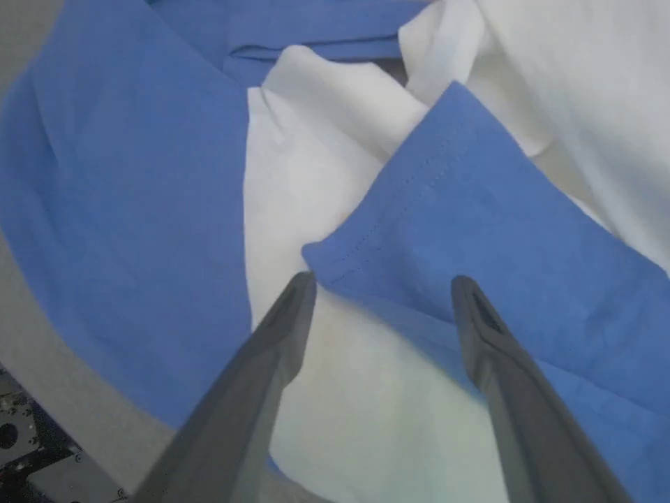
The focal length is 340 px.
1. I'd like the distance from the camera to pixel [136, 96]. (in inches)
Roughly 6.7 in.
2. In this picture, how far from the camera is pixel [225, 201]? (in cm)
I'd say 16.4 cm.
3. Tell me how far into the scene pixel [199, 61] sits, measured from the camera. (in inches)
Pixel [199, 61] sits about 6.6 in away.
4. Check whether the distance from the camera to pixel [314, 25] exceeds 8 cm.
yes
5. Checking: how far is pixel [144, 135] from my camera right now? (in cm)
17.1 cm.
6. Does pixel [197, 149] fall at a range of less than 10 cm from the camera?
no
